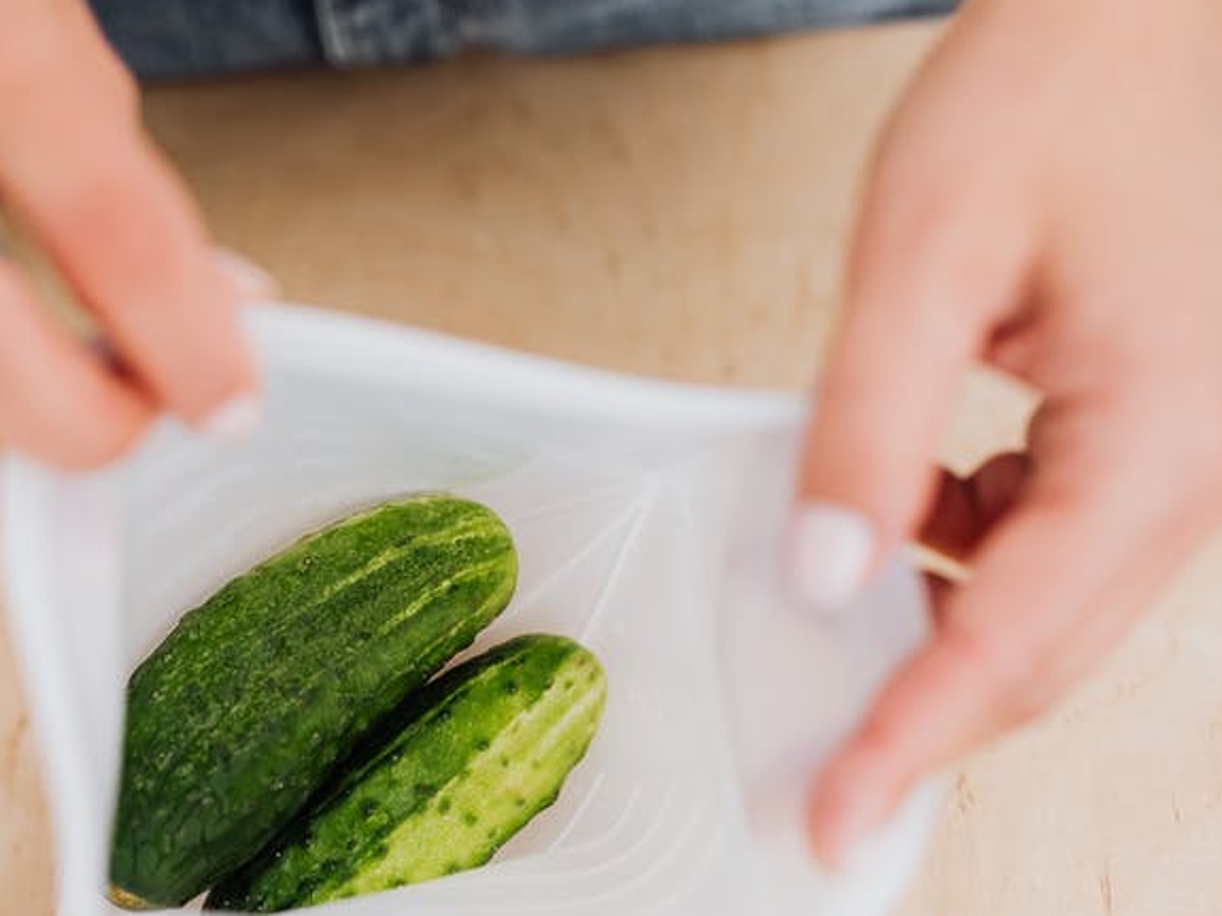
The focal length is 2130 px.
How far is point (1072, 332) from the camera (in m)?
0.359
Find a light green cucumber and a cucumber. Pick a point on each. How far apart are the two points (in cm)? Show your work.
Light green cucumber: pixel (440, 778), depth ≈ 41.0 cm
Cucumber: pixel (290, 685), depth ≈ 41.5 cm
Offset across the image ≈ 3.4 cm
Depth offset = 41.5 - 41.0 = 0.5 cm
Straight-line distance = √(offset across the image² + depth offset²) = √(3.4² + 0.5²) = 3.4 cm
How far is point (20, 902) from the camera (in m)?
0.495
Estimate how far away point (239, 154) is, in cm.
60.8
